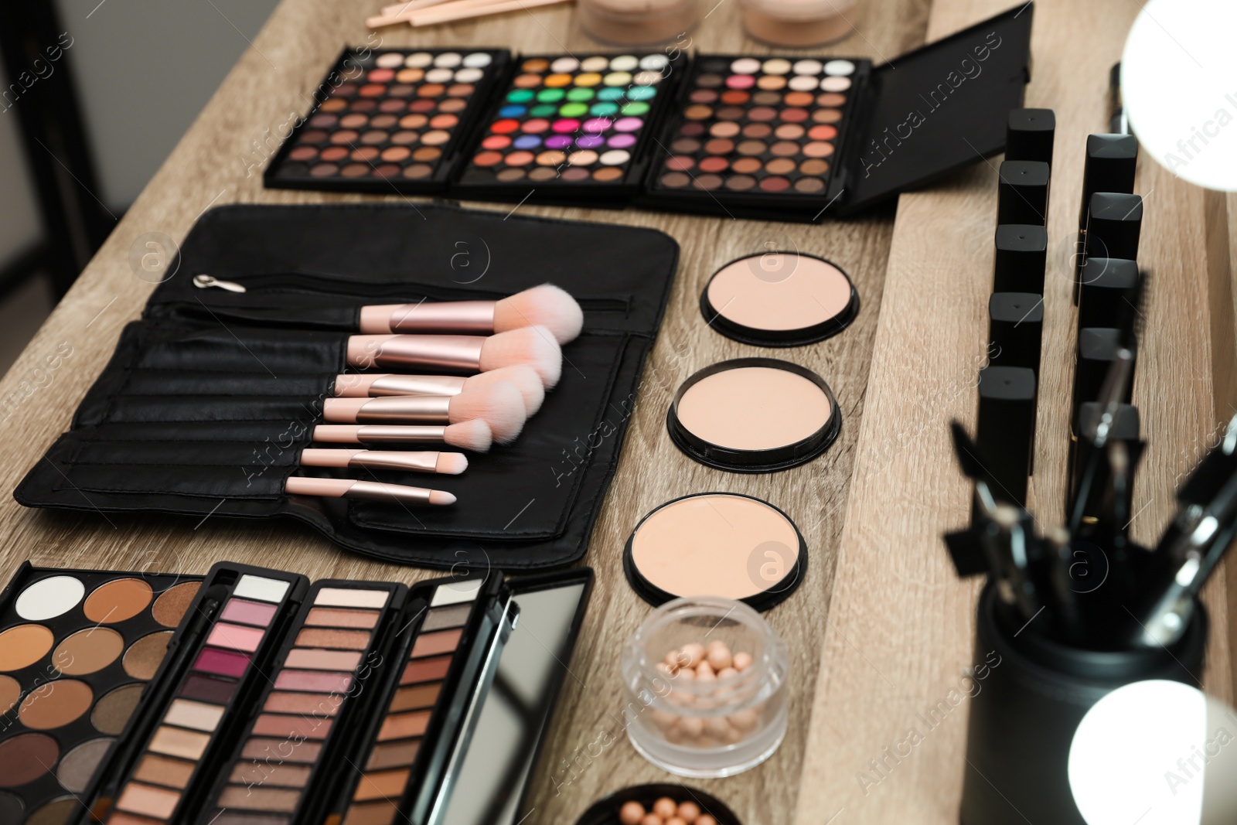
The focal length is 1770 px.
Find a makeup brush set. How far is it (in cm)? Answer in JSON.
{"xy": [376, 383], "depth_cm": 63.0}
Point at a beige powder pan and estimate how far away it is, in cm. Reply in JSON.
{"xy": [717, 550], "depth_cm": 57.9}
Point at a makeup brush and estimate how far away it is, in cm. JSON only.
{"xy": [480, 315], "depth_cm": 64.8}
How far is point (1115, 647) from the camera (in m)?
0.43
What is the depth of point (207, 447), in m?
0.62
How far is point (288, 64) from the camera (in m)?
0.84
